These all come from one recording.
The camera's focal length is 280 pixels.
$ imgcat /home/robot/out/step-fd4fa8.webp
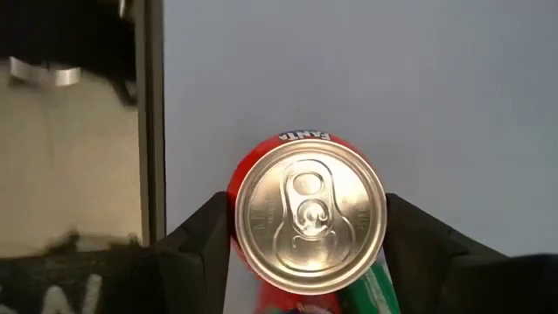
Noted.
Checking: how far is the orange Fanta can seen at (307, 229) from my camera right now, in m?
0.094
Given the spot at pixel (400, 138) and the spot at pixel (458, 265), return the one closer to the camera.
spot at pixel (458, 265)
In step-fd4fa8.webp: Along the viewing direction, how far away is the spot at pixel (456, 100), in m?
0.177
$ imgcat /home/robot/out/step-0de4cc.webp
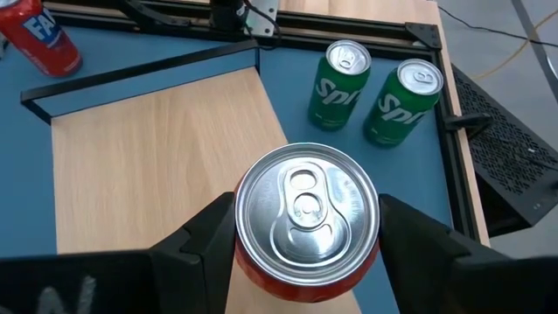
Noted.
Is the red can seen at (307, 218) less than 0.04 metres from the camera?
no
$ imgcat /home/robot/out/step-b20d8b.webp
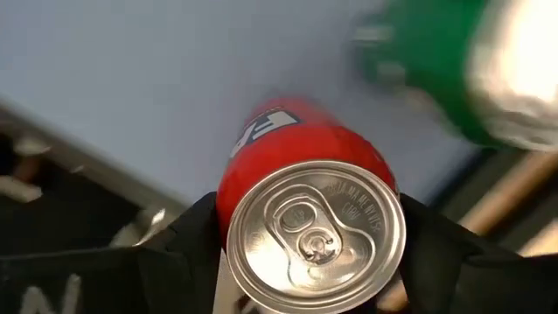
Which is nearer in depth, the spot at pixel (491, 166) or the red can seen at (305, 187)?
red can seen at (305, 187)
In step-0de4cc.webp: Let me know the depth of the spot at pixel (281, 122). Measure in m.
0.429
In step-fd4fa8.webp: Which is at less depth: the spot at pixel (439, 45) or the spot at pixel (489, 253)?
spot at pixel (489, 253)
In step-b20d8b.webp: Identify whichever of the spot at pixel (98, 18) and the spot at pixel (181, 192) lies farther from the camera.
spot at pixel (181, 192)
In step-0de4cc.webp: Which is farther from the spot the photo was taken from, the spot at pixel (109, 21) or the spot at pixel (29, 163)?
spot at pixel (109, 21)
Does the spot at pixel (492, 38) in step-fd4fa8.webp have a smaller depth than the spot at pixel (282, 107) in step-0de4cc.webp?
yes
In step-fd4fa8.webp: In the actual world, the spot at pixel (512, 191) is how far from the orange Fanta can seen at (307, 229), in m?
0.174
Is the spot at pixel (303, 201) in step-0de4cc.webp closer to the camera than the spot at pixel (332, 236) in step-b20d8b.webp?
no
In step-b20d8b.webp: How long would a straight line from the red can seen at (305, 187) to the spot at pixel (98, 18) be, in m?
0.188
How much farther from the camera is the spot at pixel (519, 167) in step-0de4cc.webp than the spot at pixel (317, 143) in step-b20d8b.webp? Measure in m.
0.609
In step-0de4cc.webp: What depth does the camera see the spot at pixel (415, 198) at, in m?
0.381
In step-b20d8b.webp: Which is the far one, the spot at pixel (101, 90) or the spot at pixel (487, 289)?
spot at pixel (101, 90)
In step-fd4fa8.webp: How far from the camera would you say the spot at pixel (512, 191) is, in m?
0.186
